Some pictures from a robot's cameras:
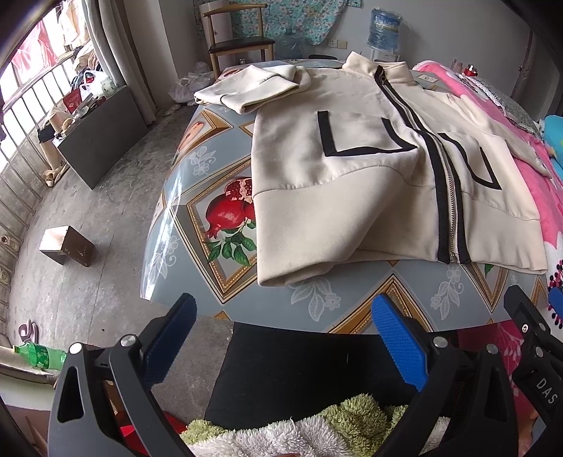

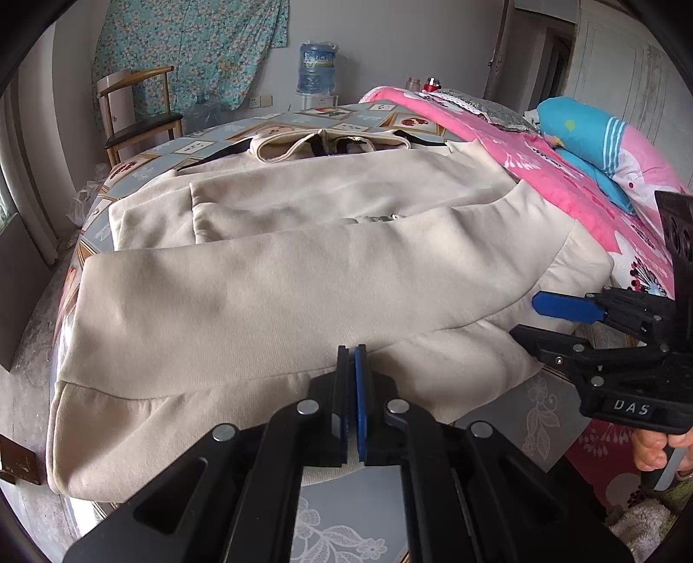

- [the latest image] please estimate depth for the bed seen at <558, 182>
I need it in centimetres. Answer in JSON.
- {"estimate_cm": 35}
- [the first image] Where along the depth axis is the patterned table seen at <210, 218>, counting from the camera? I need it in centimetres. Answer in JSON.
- {"estimate_cm": 21}
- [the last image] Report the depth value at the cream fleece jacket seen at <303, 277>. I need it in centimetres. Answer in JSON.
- {"estimate_cm": 15}
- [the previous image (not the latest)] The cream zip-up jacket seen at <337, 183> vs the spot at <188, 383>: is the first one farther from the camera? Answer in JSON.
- {"estimate": false}
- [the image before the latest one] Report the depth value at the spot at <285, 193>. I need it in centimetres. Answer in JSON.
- {"estimate_cm": 19}
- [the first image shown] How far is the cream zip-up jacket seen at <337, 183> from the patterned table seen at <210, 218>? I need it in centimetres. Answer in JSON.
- {"estimate_cm": 13}
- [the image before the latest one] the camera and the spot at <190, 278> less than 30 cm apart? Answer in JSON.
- {"estimate": true}
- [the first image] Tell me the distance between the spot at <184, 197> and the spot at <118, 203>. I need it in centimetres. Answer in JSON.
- {"estimate_cm": 97}
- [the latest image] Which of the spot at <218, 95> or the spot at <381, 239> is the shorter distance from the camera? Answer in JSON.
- {"estimate": "spot at <381, 239>"}
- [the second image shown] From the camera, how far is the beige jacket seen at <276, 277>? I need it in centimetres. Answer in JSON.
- {"estimate_cm": 15}
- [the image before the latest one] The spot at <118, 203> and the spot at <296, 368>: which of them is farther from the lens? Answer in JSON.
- {"estimate": "spot at <118, 203>"}
